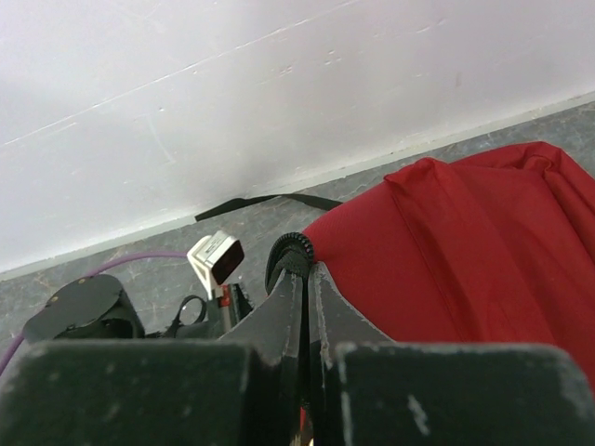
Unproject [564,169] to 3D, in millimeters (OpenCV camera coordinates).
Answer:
(276, -55, 403)

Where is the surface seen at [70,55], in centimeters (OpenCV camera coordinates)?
(-25.6, -18.9, 46.0)

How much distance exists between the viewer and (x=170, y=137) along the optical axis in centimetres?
57.1

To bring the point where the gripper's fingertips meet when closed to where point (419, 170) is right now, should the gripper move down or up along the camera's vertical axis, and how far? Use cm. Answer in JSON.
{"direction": "up", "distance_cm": 7.6}

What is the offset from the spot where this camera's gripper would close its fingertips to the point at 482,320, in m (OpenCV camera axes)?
(0.163, 0.070, 0.205)

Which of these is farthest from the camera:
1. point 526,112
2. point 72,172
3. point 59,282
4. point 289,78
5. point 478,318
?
point 59,282

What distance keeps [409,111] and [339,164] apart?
13.3cm

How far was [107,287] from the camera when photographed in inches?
12.05

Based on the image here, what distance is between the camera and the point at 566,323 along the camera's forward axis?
1.103 feet

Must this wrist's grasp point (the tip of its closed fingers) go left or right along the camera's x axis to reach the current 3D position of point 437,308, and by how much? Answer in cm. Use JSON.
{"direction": "right", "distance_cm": 13.3}

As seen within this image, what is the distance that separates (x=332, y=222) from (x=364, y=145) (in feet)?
0.580

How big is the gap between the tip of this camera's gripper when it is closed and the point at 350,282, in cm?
28.7

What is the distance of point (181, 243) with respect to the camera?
2.203ft

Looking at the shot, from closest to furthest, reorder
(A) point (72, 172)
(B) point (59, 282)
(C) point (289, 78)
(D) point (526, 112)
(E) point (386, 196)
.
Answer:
(E) point (386, 196), (C) point (289, 78), (D) point (526, 112), (A) point (72, 172), (B) point (59, 282)

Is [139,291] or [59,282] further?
[59,282]

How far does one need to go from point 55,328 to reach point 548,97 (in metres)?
0.622

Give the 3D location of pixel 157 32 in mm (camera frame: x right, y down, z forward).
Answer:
(-153, -208, 444)

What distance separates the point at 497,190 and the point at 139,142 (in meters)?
0.469

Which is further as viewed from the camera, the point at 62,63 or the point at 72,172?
the point at 72,172

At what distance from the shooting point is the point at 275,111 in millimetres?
540

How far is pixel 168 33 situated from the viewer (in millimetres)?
446

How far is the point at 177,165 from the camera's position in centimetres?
61.5

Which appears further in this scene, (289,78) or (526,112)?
(526,112)

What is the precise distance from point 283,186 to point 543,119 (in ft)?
1.262

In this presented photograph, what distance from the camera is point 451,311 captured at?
37.8cm

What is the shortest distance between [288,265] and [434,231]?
30.9 cm

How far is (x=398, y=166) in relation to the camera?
0.581 meters
